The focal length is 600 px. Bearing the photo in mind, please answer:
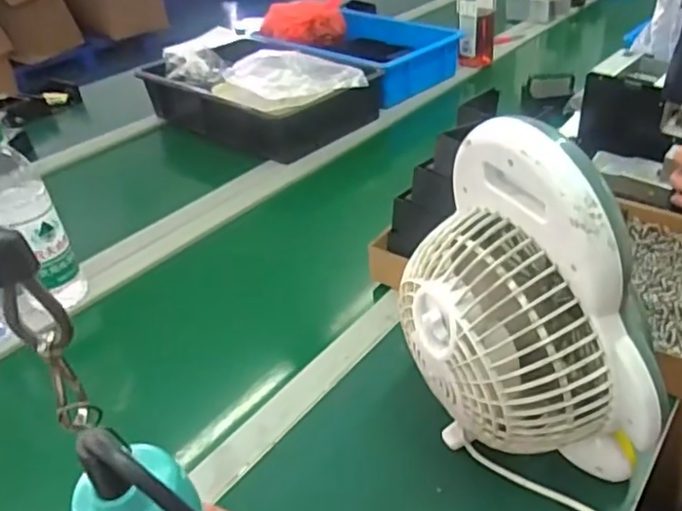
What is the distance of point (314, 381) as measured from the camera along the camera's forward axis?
647 mm

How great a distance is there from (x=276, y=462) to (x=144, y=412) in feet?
1.460

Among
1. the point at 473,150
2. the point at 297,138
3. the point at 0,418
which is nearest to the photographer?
the point at 473,150

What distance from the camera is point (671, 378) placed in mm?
546

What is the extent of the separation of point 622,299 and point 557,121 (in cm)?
76.5

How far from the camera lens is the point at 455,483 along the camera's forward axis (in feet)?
1.680

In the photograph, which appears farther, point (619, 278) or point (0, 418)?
point (0, 418)

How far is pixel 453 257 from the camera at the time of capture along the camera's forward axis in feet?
1.464

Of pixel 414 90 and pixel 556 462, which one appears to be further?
pixel 414 90

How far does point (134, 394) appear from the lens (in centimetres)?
91.0

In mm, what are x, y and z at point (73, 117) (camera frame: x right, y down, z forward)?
(-553, -292, 1379)

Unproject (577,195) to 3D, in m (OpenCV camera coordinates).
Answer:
(0.150, -0.039, 0.366)

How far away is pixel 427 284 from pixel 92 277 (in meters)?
0.515

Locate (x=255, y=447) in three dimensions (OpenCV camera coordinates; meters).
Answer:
(-0.075, 0.177, 0.574)

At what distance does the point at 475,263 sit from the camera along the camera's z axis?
429mm

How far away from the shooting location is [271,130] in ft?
3.344

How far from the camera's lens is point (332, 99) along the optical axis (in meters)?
1.067

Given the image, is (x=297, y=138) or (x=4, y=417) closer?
(x=4, y=417)

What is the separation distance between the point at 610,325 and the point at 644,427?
0.084 m

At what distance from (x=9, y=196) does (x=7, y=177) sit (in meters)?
0.019

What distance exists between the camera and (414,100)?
1225 millimetres

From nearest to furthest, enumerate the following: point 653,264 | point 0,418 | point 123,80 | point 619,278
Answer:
point 619,278, point 653,264, point 0,418, point 123,80

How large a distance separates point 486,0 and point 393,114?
0.399 metres
